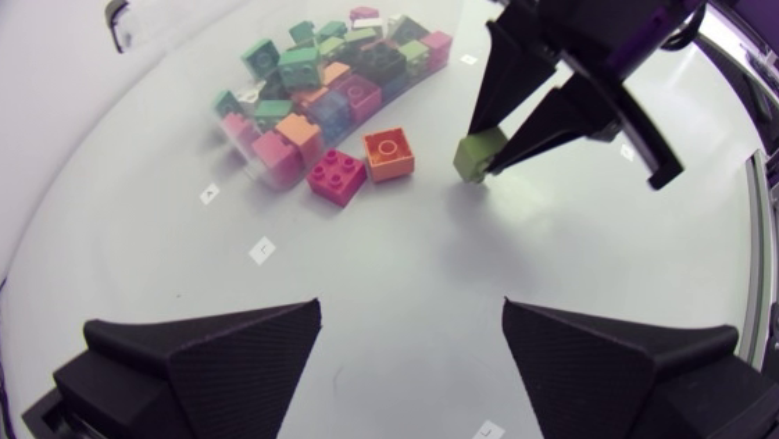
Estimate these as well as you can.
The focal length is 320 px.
Estimate the physical length of the green brick from the picture. Use centimetres. 3.7 centimeters.
